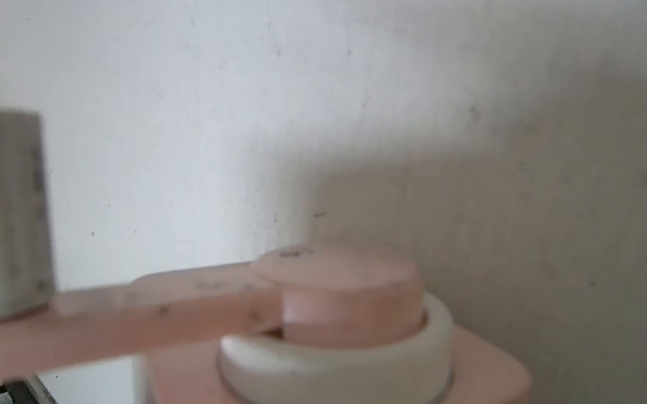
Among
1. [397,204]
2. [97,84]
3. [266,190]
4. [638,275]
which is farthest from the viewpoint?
[97,84]

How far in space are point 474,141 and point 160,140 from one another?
11.0 cm

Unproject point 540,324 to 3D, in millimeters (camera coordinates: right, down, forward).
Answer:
(44, 24, 93)

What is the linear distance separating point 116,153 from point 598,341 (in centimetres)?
16.9

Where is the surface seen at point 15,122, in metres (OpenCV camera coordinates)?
(-0.039, -0.009, 0.053)

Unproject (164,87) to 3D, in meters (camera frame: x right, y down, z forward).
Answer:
(-0.056, -0.037, 0.153)

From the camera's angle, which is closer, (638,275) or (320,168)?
(638,275)

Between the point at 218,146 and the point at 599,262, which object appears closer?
the point at 599,262

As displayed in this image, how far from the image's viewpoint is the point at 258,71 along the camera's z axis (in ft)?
0.417

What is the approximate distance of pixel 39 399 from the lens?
0.933ft

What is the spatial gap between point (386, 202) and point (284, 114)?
0.037 metres

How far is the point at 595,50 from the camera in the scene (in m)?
0.084

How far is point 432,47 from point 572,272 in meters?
0.051

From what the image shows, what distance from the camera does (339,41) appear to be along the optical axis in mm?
112

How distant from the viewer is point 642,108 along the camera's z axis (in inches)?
3.19

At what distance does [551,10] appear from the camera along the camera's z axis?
8.7cm

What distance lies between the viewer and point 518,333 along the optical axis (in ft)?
0.314

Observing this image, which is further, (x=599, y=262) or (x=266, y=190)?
(x=266, y=190)

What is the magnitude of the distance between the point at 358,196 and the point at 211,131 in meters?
0.056

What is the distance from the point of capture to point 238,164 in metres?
0.136

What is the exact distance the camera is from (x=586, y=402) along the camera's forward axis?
9.0 centimetres

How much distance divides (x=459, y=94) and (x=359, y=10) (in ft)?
0.101

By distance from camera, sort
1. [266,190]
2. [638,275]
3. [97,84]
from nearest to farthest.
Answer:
[638,275], [266,190], [97,84]
